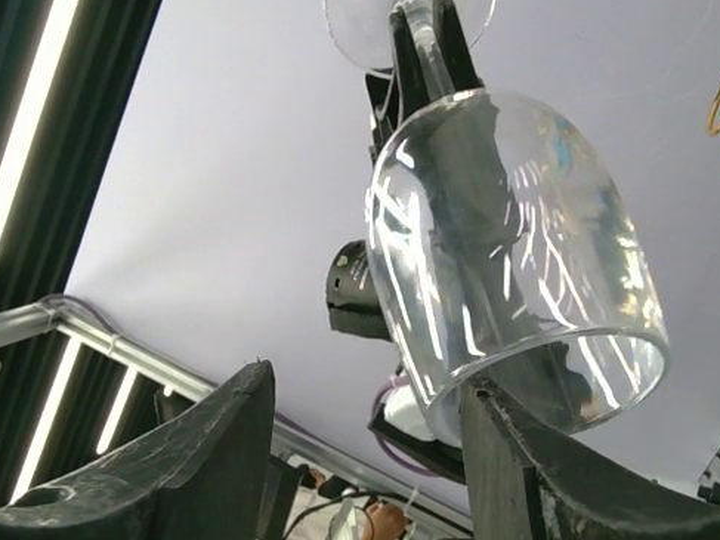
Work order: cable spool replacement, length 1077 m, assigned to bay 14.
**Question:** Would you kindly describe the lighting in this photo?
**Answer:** Bright, from long strip lights

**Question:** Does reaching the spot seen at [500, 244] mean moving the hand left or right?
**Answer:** Right

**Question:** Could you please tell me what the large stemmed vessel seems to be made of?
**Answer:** Clear glass or plastic

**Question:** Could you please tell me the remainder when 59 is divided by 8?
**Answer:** The remainder is 3, since 8 times 7 is 56.

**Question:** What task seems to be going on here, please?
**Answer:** A robot or hand-held gripper seems to be handling, or about to grasp, a stemmed drinking vessel.

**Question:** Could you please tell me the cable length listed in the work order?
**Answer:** The listed cable length is 1077 m.

